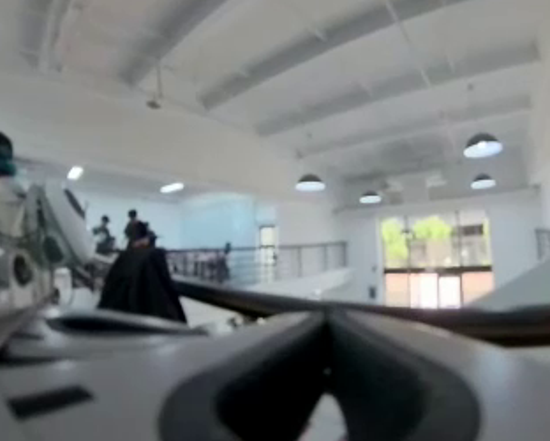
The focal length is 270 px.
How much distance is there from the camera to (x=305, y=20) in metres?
2.852

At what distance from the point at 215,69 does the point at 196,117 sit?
3.998 feet

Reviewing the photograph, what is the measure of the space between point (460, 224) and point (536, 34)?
444.2 cm

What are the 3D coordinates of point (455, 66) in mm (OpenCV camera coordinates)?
(2901, -2509, 3254)

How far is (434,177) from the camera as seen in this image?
18.772 ft

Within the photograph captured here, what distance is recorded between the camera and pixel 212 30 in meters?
3.071

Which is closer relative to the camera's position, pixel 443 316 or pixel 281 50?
pixel 443 316

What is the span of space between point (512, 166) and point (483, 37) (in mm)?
3617

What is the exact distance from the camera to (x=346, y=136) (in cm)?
605.9

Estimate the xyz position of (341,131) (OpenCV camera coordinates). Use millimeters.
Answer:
(1515, -2081, 5822)

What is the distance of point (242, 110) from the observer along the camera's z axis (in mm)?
5332

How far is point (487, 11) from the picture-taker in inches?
80.47

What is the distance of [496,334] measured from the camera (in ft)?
1.233

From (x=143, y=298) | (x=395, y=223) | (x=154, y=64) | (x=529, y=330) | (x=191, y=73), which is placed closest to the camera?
(x=529, y=330)

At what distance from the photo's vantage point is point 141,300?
838mm

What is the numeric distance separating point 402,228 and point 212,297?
6254mm

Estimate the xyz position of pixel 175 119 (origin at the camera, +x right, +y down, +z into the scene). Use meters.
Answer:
(-1.936, -1.867, 4.777)

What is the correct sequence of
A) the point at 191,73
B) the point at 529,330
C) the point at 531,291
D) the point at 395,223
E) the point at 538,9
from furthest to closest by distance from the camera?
the point at 395,223
the point at 191,73
the point at 538,9
the point at 531,291
the point at 529,330

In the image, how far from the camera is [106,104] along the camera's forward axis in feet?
13.214

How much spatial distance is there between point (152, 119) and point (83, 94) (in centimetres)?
125.7

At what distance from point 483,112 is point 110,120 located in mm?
7066

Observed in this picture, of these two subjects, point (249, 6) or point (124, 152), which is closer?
point (249, 6)
